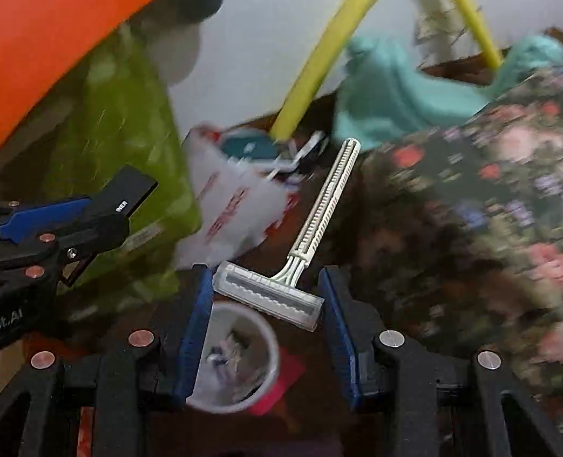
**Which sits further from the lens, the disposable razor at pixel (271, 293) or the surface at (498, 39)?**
the surface at (498, 39)

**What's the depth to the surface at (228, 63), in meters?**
approx. 0.753 m

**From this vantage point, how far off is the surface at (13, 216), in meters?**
approx. 0.124 m

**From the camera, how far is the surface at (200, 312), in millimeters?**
approx. 98 mm

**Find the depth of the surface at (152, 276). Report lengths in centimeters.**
approx. 68.2 cm

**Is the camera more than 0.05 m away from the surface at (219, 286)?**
yes

